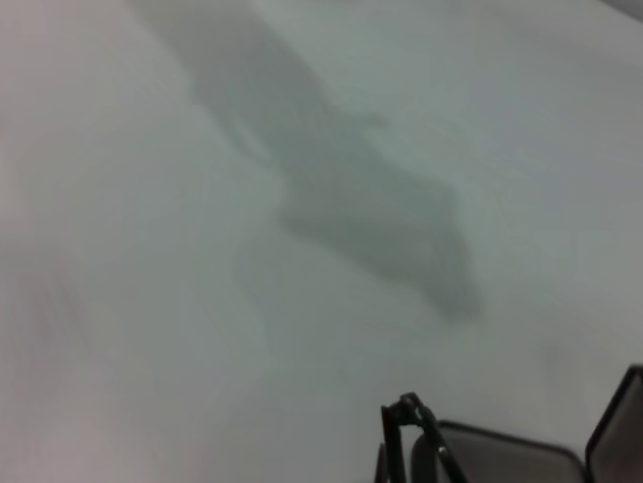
When the point at <186, 366> and the point at <66, 89> are compared by distance to the camera, the closer is the point at <186, 366>.
When the point at <562, 303> and the point at <190, 302> are compared by distance to the camera, the closer is the point at <190, 302>.
The estimated depth of the point at <420, 271> from the camera is 345 millimetres.
Comparing the point at <431, 54> with the point at <328, 134>, the nearer to the camera is the point at <328, 134>.
A straight line from the point at <186, 366> to the point at <431, 54> would be 261 millimetres long.
The actual distance between the point at <66, 89> and the point at <420, 271> is close to 162 millimetres.
